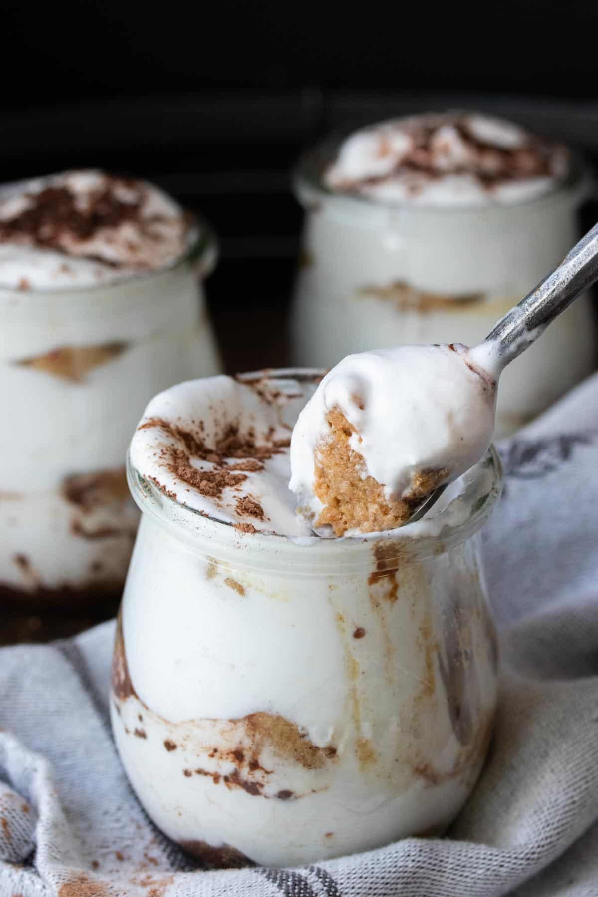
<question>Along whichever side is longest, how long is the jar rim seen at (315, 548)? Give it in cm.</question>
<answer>5.6 cm.</answer>
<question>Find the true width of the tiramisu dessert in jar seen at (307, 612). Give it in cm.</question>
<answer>6.3 cm.</answer>
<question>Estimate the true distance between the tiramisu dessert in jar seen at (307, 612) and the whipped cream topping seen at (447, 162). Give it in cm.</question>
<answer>19.2 cm.</answer>
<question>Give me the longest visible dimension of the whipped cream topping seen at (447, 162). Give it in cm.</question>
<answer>6.2 cm.</answer>
